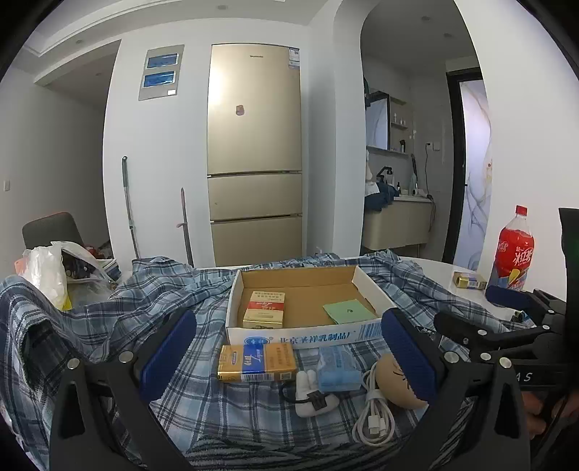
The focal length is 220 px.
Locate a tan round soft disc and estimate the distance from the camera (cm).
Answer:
(394, 384), 16.4 cm

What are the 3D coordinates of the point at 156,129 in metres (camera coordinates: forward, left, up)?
(1.272, 0.987, 0.849)

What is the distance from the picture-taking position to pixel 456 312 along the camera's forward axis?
0.905 feet

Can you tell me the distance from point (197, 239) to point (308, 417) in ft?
5.353

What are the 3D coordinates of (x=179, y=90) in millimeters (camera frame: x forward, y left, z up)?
(1223, 827, 1158)

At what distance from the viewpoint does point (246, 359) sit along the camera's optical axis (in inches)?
8.84

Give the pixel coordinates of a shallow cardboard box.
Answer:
(369, 290)

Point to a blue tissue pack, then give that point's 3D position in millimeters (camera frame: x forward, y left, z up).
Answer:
(338, 368), at (190, -48, -121)

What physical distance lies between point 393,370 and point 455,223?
2.067 metres

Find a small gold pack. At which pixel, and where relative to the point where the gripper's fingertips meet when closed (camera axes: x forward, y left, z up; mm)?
(469, 280), offset (258, -421, -49)

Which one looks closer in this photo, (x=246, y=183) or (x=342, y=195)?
(x=246, y=183)

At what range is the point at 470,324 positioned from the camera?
10.3cm

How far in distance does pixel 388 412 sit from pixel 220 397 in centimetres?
16.8

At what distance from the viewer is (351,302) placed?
374 mm

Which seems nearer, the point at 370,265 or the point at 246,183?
the point at 370,265

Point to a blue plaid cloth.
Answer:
[181, 290]

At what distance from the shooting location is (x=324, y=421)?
0.166 metres

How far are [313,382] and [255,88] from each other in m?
1.278

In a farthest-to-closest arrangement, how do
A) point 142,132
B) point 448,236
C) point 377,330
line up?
point 448,236
point 142,132
point 377,330

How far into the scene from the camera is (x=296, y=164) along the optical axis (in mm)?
1179

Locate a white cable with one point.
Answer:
[375, 409]

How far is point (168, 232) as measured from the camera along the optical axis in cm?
152.7

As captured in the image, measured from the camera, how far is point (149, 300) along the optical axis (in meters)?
0.335
